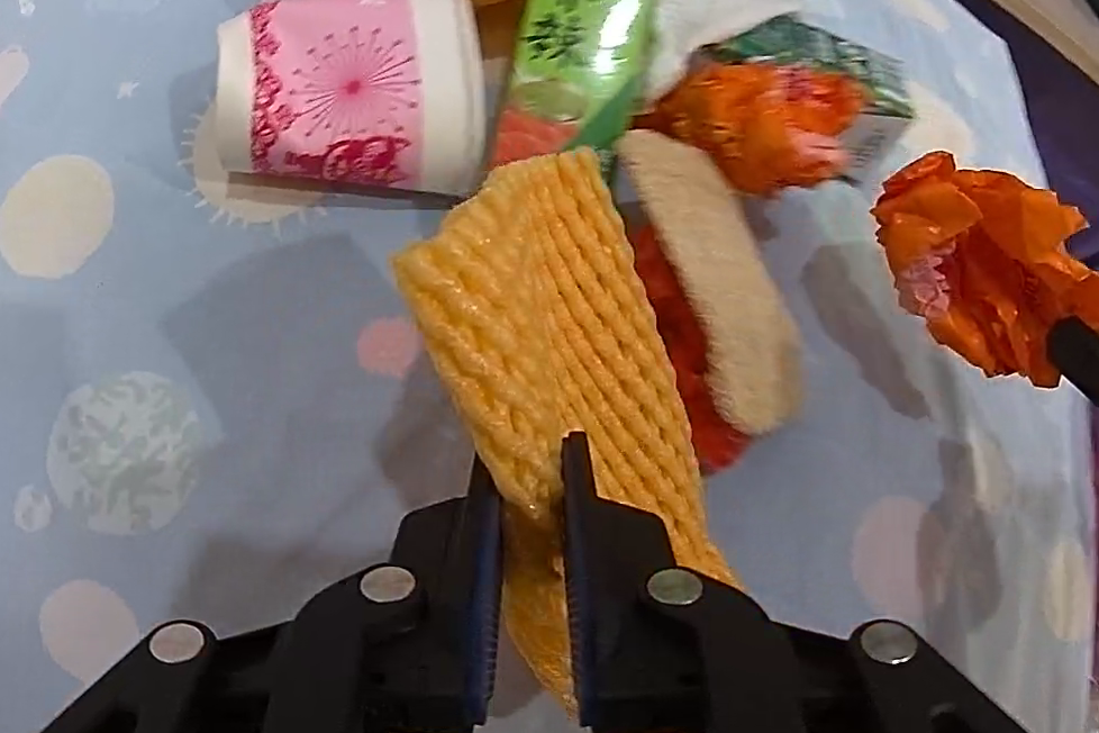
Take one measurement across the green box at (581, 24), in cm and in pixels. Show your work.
Actual span ≈ 4.4 cm
Edges: (522, 11), (655, 41)
Apparent span = √((655 − 522)² + (41 − 11)²) = 136 px
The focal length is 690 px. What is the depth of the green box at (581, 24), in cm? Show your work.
Distance from the camera = focal length × actual span ÷ apparent span = 690 × 4.4 ÷ 136 = 22.3 cm
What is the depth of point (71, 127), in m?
0.220
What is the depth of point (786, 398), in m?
0.203
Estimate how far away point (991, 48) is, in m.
0.419
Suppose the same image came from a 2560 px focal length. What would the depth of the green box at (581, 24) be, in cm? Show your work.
Distance from the camera = focal length × actual span ÷ apparent span = 2560 × 4.4 ÷ 136 = 82.8 cm
